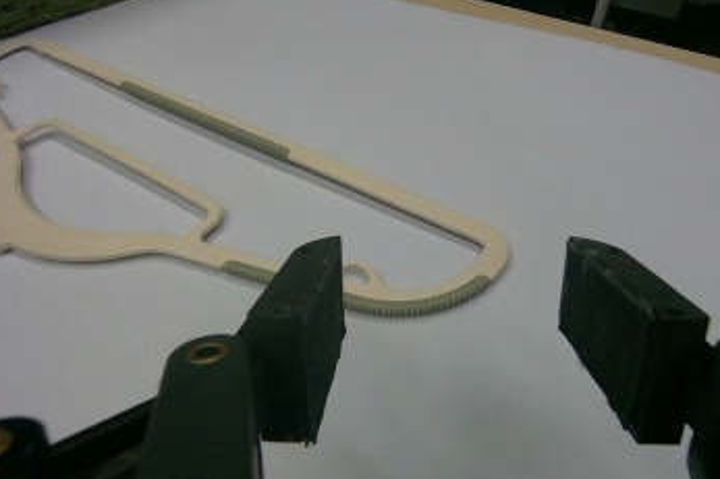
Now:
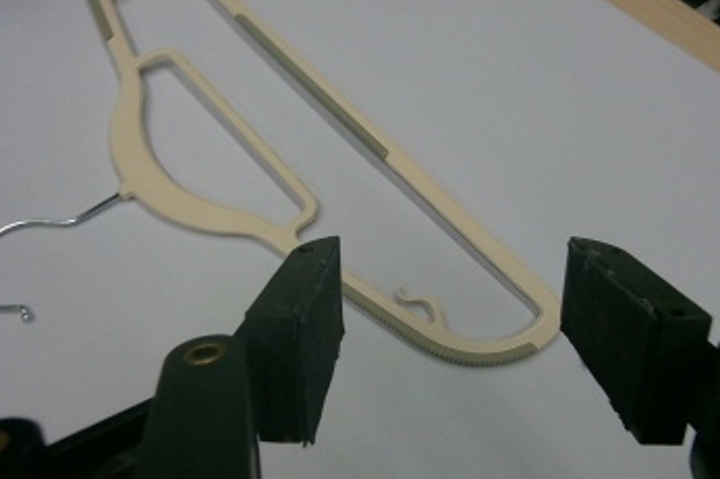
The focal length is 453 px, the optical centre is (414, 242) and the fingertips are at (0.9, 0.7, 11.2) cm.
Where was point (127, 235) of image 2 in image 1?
[6, 285]
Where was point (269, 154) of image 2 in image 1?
[164, 180]
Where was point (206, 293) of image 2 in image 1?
[103, 319]
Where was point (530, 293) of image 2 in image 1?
[468, 233]
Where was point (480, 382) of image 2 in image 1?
[430, 331]
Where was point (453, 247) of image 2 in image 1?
[375, 214]
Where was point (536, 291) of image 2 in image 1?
[474, 229]
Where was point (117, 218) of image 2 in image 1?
out of view
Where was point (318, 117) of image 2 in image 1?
[213, 142]
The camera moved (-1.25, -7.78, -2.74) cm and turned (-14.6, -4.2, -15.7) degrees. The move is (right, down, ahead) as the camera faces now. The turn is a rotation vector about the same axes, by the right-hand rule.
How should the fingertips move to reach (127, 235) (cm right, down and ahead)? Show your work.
Match in image 1: (6, 285)
Lens distortion: small
Without the rotation = (6, 285) rotated by (14.6, 4.2, 15.7) degrees = (67, 65)
Parallax in y = 65 - 235 = -170 px
Pixels from centre = 65 - 242 = -177 px
Depth = (focal length * move down - pixels from centre * move ahead) / parallax = (453 * (-7.78) - (-177) * (-2.74)) / (-170) = (-3524.34 - 484.98) / (-170) = -4009.32 / (-170) = 23.6 cm
Right of the camera = (x - centre x) * depth / focal length = (127 - 414) * 23.6 / 453 = -15.0 cm
Down from the camera = (y - centre y) * depth / focal length = (235 - 242) * 23.6 / 453 = -0.4 cm
Offset = (right, down, depth) - fingertips = (-15.0, -0.4, 23.6) - (0.9, 0.7, 11.2) = (-15.9, -1.1, 12.4) cm
Would closing now pinch that exact spot? no
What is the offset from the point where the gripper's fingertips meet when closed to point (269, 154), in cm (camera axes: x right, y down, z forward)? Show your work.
Match in image 1: (164, 180)
Lens distortion: small
Without the rotation = (164, 180) rotated by (14.6, 4.2, 15.7) degrees = (229, -5)
Parallax in y = -5 - 154 = -159 px
Pixels from centre = -5 - 242 = -247 px
Depth = (focal length * move down - pixels from centre * move ahead) / parallax = (453 * (-7.78) - (-247) * (-2.74)) / (-159) = (-3524.34 - 676.78) / (-159) = -4201.12 / (-159) = 26.4 cm
Right of the camera = (x - centre x) * depth / focal length = (269 - 414) * 26.4 / 453 = -8.5 cm
Down from the camera = (y - centre y) * depth / focal length = (154 - 242) * 26.4 / 453 = -5.1 cm
Offset = (right, down, depth) - fingertips = (-8.5, -5.1, 26.4) - (0.9, 0.7, 11.2) = (-9.4, -5.8, 15.2) cm
Would closing now pinch that exact spot? no
